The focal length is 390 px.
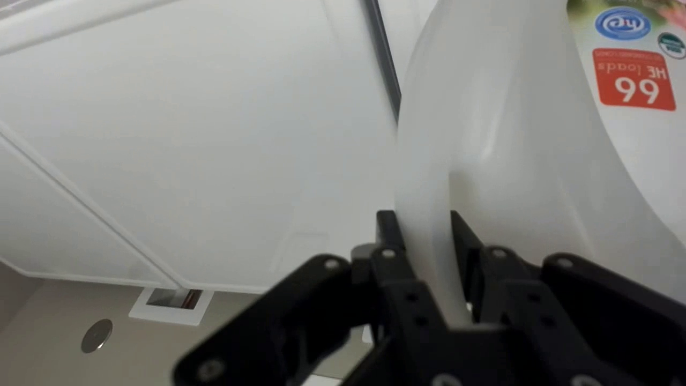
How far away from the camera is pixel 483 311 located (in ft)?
0.39

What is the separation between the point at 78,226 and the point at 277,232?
1.703ft

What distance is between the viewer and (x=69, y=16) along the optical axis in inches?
17.62

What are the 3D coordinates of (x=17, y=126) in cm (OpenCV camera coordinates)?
(-53.9, -10.9, 64.7)

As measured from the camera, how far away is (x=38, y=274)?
1267 millimetres

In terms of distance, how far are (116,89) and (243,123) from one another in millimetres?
177

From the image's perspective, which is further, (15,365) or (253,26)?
(15,365)

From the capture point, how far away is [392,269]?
4.62 inches

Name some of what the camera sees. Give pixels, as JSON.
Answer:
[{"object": "bottle", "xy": [498, 133]}]

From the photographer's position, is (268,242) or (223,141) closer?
(223,141)

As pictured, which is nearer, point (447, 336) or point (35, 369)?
point (447, 336)

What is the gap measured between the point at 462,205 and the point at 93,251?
1.07m

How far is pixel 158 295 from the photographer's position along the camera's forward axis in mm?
1195

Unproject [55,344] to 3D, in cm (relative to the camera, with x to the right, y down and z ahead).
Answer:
(-89.4, 46.8, 121.4)

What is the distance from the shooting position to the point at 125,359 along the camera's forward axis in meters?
1.08

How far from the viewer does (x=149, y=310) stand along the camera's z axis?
116.8 centimetres

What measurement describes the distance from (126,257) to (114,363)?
1.151 feet

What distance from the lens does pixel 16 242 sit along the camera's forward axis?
108.2 centimetres
